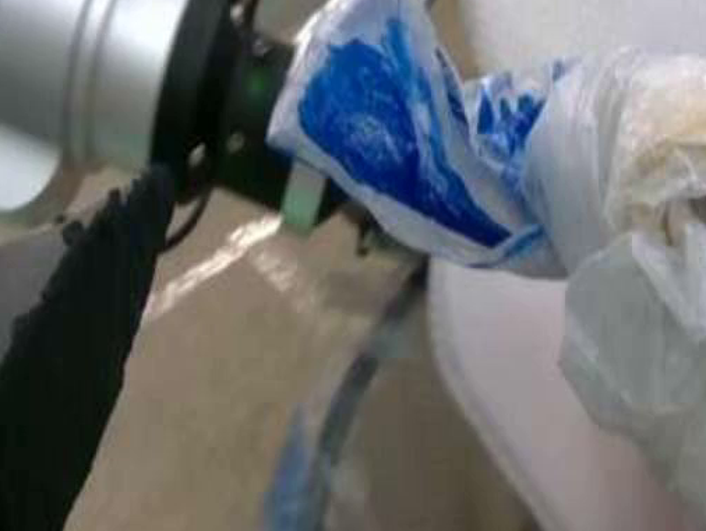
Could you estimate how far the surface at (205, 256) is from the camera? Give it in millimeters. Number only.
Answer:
963
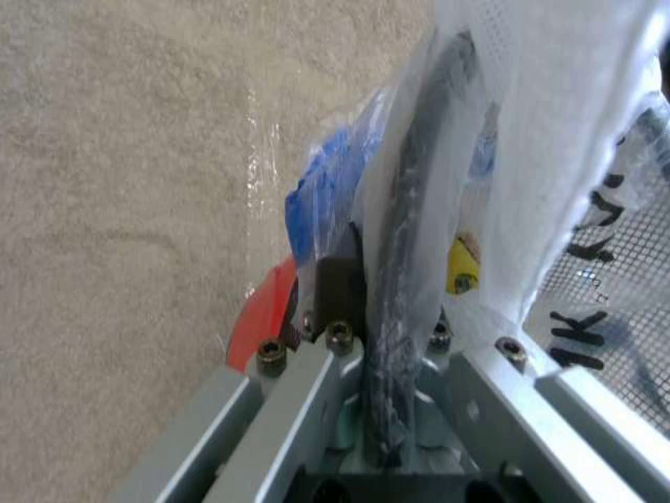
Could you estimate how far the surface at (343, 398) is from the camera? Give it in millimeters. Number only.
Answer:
89
